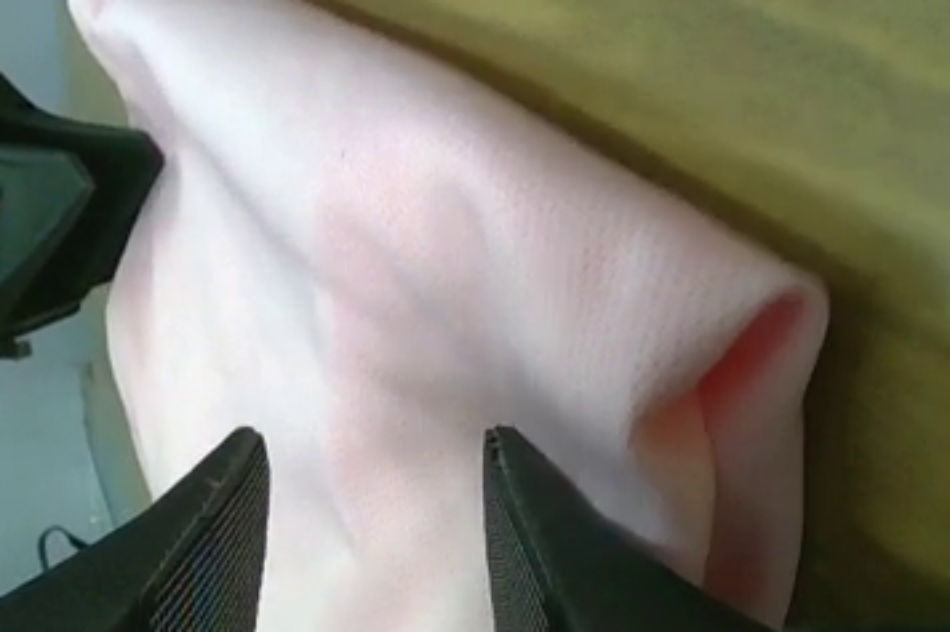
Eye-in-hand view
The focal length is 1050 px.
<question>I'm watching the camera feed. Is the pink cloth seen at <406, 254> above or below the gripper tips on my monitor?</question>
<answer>above</answer>
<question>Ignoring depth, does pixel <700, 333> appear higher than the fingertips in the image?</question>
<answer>yes</answer>
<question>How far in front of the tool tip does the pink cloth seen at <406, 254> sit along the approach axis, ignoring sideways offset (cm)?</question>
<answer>2.7 centimeters</answer>
